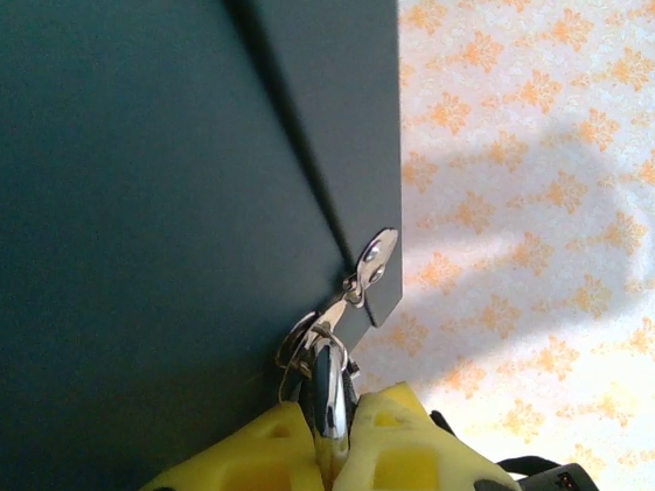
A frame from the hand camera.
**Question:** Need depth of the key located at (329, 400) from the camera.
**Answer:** 73 millimetres

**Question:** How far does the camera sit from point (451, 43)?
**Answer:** 639 millimetres

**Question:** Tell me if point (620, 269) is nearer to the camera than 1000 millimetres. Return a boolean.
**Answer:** true

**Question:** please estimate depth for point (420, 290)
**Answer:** 619 millimetres

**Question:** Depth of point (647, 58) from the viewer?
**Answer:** 610 millimetres

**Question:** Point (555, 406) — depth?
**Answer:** 587 millimetres

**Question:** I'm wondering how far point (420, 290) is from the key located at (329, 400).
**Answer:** 561 millimetres

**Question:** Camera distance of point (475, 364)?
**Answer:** 603 millimetres

